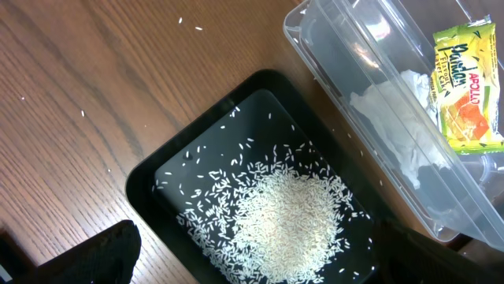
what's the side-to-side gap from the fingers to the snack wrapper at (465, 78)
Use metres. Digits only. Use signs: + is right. +0.212
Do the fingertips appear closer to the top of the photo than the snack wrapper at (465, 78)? No
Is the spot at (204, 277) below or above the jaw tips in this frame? Below
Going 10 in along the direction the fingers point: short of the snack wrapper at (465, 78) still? No
